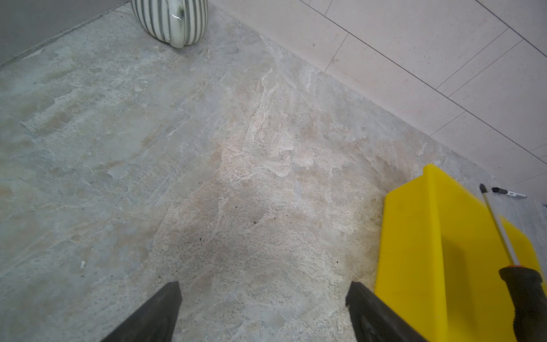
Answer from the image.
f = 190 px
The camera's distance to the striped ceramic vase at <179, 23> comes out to 9.7 inches.
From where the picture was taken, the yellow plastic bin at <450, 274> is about 11.3 inches away.
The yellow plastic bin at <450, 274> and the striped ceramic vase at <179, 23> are 19.9 inches apart.
